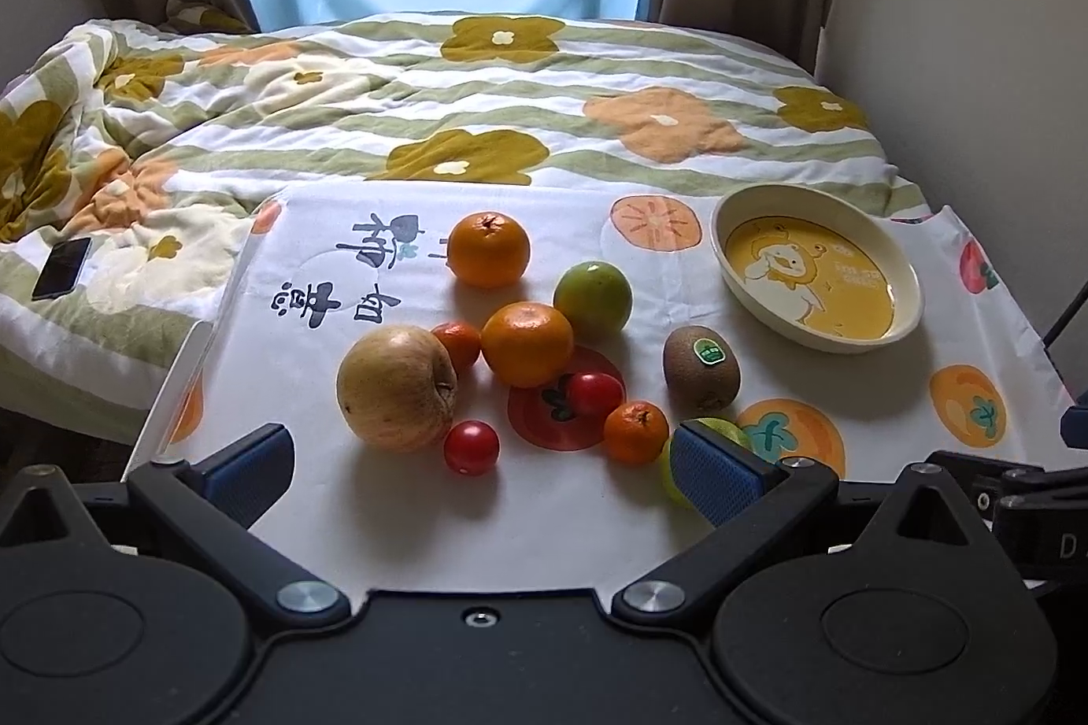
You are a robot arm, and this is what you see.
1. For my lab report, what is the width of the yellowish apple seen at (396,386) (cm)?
around 6.9 cm
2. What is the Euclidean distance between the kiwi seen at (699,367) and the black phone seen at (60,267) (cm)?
around 88.7 cm
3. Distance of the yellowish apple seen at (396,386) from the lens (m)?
around 0.306 m
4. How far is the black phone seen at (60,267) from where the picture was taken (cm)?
around 74.2 cm
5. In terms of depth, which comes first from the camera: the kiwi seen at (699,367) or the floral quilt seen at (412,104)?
the kiwi
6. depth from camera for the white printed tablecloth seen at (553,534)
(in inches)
around 12.0 in
